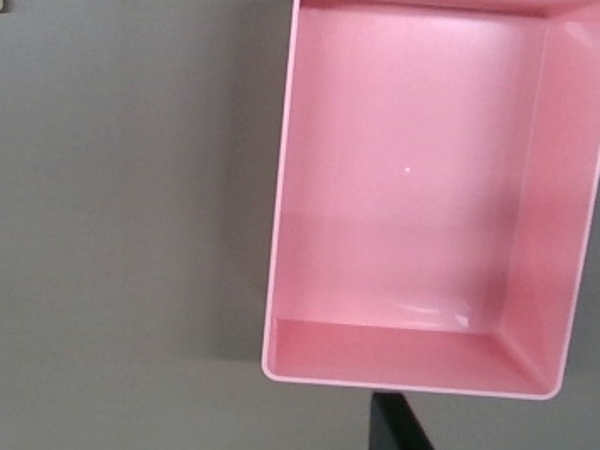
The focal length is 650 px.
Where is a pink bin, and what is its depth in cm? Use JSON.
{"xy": [449, 101], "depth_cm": 58.3}
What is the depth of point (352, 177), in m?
0.597
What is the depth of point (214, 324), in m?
0.622
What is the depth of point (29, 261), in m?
0.615
